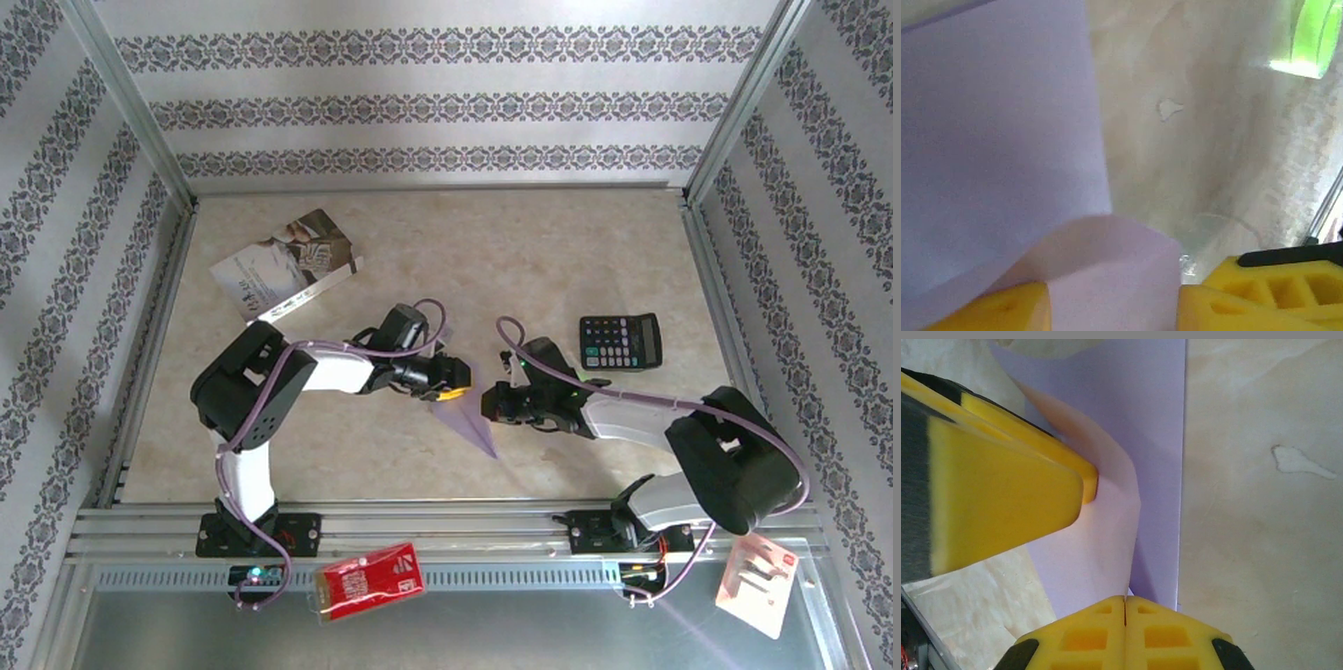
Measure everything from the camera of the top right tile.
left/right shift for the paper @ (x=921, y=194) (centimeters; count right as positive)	-3.1
